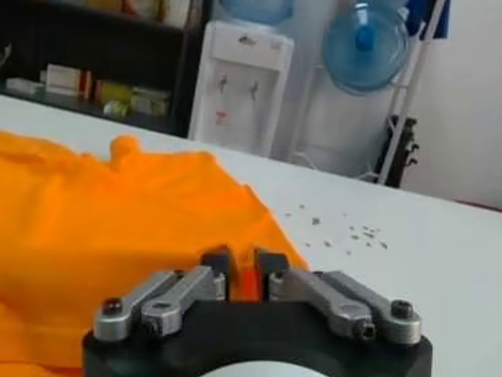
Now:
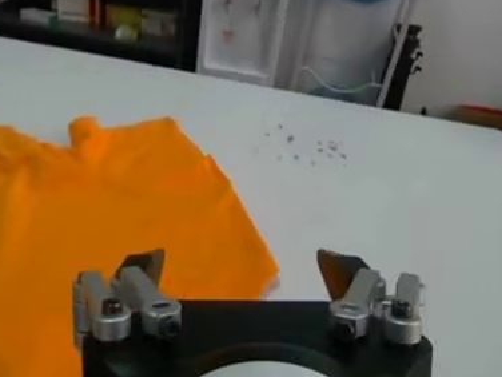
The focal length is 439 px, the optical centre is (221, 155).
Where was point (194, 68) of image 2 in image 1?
hidden
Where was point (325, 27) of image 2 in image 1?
[319, 115]
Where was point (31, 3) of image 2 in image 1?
[18, 73]
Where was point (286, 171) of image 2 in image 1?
[318, 264]
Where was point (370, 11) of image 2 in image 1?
[364, 101]
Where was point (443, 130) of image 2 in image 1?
[489, 221]
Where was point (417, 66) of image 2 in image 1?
[412, 158]
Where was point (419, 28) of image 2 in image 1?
[415, 121]
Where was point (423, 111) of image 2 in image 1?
hidden
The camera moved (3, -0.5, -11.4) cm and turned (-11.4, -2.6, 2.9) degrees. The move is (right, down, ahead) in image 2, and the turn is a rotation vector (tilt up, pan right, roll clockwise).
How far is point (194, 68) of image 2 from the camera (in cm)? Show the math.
Match in image 1: hidden, so can't triangulate
Depth ≈ 173.4 cm
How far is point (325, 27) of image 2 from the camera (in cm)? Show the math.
Match in image 1: (319, 115)
Lens distortion: small
Corrected for the turn = (319, 115) rotated by (11.4, 2.6, -2.9) degrees = (340, 17)
Shift in x = 340 - 325 = 15 px
Pixels from centre = 340 - 221 = 119 px
Depth = (focal length × move right - pixels from centre × move ahead) / shift = (439 × 3 - 119 × (-11.4)) / 15 = (1317 - (-1356.6)) / 15 = 2673.6 / 15 = 178.2 cm
